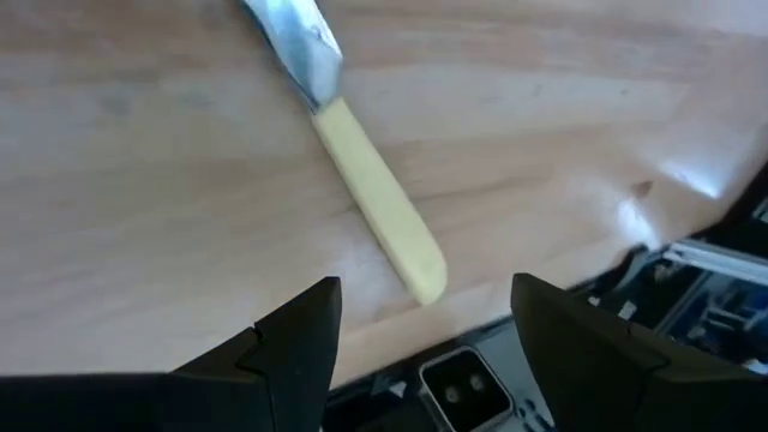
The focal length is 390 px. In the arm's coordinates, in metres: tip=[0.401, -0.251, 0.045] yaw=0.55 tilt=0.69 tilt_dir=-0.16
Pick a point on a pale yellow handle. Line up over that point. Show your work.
Pale yellow handle: pixel (396, 222)
Going straight down, the gripper lands at: (361, 215)
Gap right in the image ≈ 0.012 m
Gap up in the image ≈ -0.006 m
Image right, in the arm's axes = (cos(yaw), sin(yaw)) = (cos(0.55), sin(0.55)) = (0.853, 0.523)
Image up, in the arm's axes = (-sin(yaw), cos(yaw)) = (-0.523, 0.853)
Move = gap right · image right + gap up · image up = 0.012 · (0.853, 0.523) + (-0.006) · (-0.523, 0.853) = (0.013, 0.001) m
New position = tip + move = (0.401, -0.251) + (0.013, 0.001) = (0.414, -0.250) m
Length of the move = √(0.013² + 0.001²) = 0.013 m
Lined up already (within 0.02 m)? 0.013 < 0.02, so yes
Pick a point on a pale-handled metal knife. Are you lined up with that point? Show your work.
Pale-handled metal knife: pixel (292, 22)
Going straight down, the gripper lands at: (361, 215)
Gap right in the image ≈ -0.010 m
Gap up in the image ≈ 0.061 m
Image right, in the arm's axes = (cos(yaw), sin(yaw)) = (cos(0.55), sin(0.55)) = (0.853, 0.523)
Image up, in the arm's axes = (-sin(yaw), cos(yaw)) = (-0.523, 0.853)
Move = gap right · image right + gap up · image up = -0.010 · (0.853, 0.523) + 0.061 · (-0.523, 0.853) = (-0.040, 0.047) m
New position = tip + move = (0.401, -0.251) + (-0.040, 0.047) = (0.361, -0.204) m
Length of the move = √((-0.040)² + 0.047²) = 0.062 m
Lined up (within 0.02 m)? 0.062 ≥ 0.02, so no
